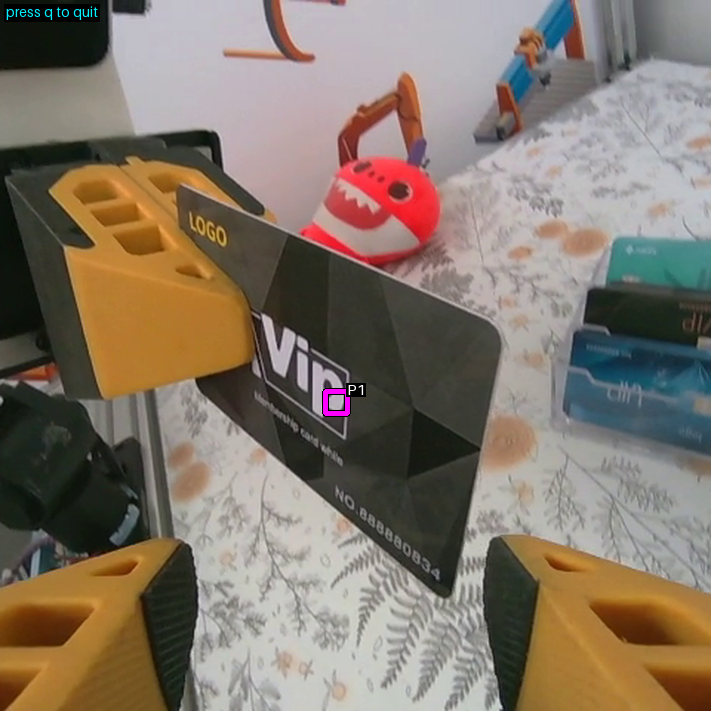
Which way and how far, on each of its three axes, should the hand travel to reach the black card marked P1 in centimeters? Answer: 0.1 centimetres to the left, 1.7 centimetres up and 2.3 centimetres forward
